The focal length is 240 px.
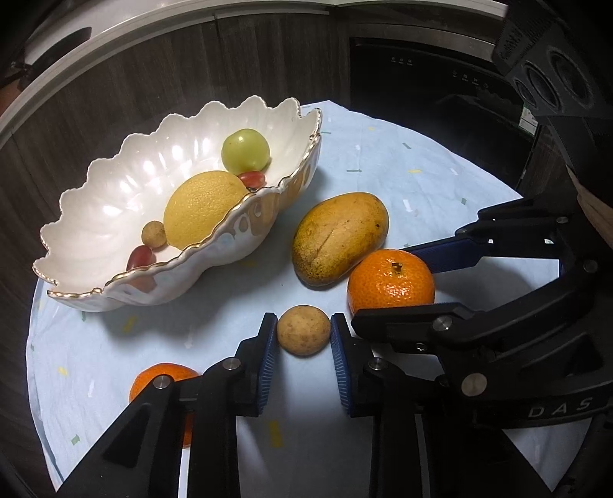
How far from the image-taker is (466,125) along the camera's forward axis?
1.913 feet

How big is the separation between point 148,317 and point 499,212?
236 millimetres

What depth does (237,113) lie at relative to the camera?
0.240 meters

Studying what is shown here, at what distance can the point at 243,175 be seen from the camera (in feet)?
0.648

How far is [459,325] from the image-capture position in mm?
61

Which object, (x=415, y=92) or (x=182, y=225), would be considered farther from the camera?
(x=415, y=92)

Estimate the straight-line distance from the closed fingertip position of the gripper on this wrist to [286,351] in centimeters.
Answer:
2.0

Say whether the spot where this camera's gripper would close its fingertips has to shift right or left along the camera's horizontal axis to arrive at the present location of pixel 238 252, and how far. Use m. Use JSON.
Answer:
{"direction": "left", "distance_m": 0.034}

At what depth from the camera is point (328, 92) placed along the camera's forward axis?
0.641m

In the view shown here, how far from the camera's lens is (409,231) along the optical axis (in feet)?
0.546

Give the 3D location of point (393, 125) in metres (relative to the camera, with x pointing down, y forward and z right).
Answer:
(-0.196, 0.282, 0.129)

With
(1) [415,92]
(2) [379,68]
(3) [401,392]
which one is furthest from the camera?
(1) [415,92]

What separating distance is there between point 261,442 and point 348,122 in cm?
37.6

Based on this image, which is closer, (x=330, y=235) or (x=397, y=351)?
(x=397, y=351)

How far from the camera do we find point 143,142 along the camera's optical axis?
0.227 meters

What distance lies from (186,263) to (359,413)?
0.301 feet

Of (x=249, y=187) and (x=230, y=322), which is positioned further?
(x=249, y=187)

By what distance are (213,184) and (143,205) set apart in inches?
6.12

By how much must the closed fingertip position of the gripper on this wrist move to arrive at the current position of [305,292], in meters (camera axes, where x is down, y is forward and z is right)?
(-0.015, 0.011, 0.001)

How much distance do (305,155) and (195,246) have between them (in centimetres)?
7.5

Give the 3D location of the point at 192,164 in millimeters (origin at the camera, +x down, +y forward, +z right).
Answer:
(-120, 252, -139)

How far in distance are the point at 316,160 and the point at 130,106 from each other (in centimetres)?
56.1

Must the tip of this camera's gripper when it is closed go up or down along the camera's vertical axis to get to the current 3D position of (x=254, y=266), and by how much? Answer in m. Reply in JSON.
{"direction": "up", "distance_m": 0.031}

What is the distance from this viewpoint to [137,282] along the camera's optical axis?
0.260 ft

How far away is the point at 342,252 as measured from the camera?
0.132m

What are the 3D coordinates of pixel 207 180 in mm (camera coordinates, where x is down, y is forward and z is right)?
(-48, 127, -59)

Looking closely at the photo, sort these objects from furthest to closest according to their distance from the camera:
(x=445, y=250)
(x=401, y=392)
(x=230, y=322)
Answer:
1. (x=230, y=322)
2. (x=445, y=250)
3. (x=401, y=392)
